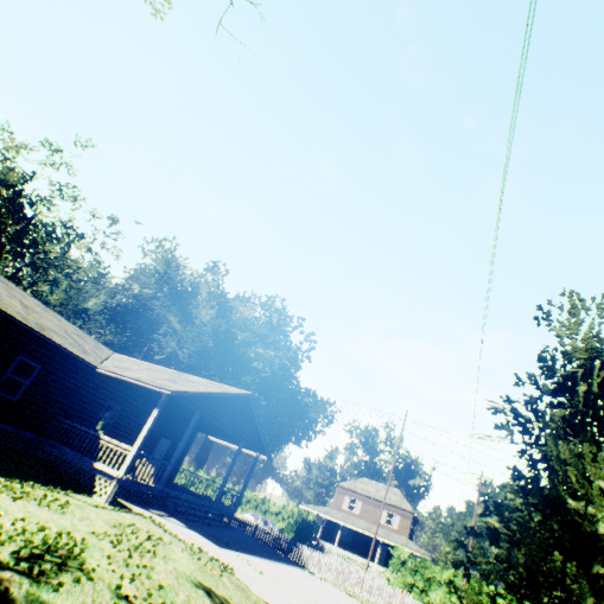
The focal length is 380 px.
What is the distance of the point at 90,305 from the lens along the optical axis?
235 ft

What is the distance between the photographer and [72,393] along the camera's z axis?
1735 centimetres

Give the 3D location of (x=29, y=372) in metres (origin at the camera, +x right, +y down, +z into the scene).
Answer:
(-13.38, 3.55, 18.86)

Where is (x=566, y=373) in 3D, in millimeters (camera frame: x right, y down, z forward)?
(3729, 1026, 5190)

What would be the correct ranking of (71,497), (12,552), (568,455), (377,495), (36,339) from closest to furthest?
(568,455), (12,552), (71,497), (36,339), (377,495)

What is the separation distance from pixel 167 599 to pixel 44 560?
2421mm

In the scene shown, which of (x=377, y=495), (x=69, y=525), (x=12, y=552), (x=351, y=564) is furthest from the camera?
(x=377, y=495)

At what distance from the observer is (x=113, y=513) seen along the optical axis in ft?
35.7

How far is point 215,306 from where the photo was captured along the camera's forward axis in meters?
69.8

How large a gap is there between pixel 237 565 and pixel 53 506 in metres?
6.96

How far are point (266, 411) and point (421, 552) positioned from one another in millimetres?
32005

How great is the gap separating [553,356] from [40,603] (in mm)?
7940

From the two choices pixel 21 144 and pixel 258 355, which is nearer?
pixel 21 144

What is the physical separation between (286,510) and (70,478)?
2824 centimetres

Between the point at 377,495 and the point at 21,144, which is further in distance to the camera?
the point at 377,495

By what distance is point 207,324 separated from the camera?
7131 centimetres

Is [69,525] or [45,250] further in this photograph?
[45,250]

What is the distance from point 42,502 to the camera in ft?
28.4

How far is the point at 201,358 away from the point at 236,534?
5092 cm

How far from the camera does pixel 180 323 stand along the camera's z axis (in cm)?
7347

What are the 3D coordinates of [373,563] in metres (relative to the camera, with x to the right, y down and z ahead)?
(8.24, 30.28, 41.83)

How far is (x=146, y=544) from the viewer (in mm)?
9110

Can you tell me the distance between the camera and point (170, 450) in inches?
923
